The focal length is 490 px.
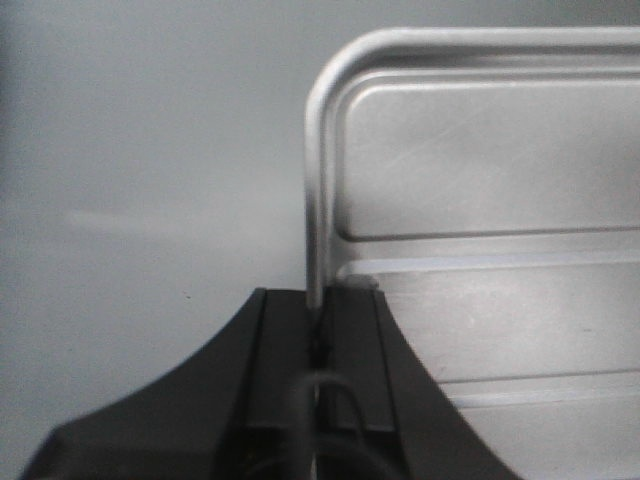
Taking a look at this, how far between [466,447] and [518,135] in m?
0.084

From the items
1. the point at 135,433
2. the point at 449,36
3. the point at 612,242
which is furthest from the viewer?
the point at 612,242

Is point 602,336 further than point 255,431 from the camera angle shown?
Yes

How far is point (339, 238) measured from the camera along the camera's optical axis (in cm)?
13.1

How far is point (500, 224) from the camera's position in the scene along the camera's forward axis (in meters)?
0.134

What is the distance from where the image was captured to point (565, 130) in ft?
0.409

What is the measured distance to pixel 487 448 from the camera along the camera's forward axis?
6.6cm

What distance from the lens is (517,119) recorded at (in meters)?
0.122

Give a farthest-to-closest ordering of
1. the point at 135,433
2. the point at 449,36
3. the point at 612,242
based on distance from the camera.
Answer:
the point at 612,242, the point at 449,36, the point at 135,433

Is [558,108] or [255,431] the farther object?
[558,108]

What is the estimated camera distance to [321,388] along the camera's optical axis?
0.082 meters

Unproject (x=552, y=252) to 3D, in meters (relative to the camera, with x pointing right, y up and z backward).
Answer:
(0.068, -0.010, -0.138)

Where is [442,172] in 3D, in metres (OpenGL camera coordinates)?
(0.034, 0.012, -0.127)

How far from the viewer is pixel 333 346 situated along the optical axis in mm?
94

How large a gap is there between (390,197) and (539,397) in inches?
3.33

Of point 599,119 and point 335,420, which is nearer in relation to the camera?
point 335,420

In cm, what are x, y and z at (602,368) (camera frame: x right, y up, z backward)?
(9.1, -4.7, -15.5)

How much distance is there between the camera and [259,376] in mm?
87

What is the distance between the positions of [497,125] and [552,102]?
14 mm

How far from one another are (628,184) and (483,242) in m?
0.041

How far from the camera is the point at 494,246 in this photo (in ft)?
0.447
